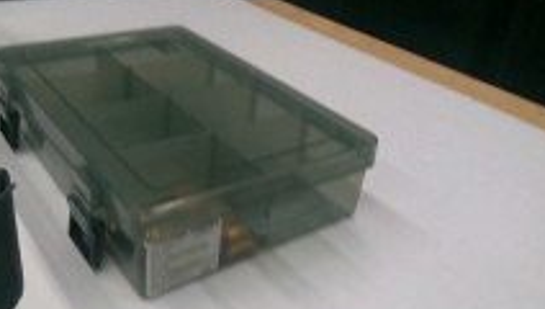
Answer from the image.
- the spot at (132, 225) to the spot at (86, 227) dist (centimeters): 3
- the spot at (196, 212) to the spot at (37, 55) dist (centimeters): 18
- the spot at (196, 212) depth from viewpoint (centimeters): 22
- sensor-to-spot at (240, 45) distance (centimeters): 53
- the spot at (240, 45) to the spot at (487, 166) dist (centimeters): 26
